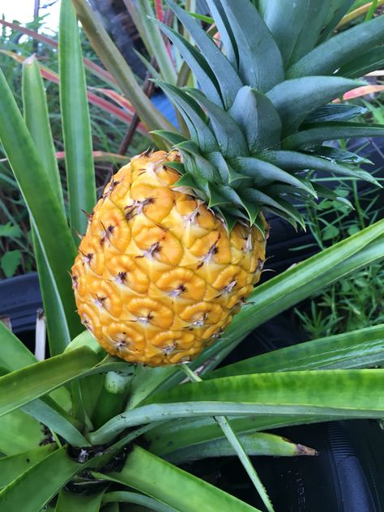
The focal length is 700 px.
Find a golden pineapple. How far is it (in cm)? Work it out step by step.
Pixel: (161, 266)
Opposite edges: (150, 155), (168, 364)
Apparent size = √((168 - 150)² + (364 - 155)²) = 210 px
Real size ≈ 13.5 cm
Depth = focal length × real size / apparent size = 700 × 13.5 / 210 = 45.0 cm
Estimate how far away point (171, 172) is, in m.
0.455
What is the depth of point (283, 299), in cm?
52.5
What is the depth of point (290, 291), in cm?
52.8
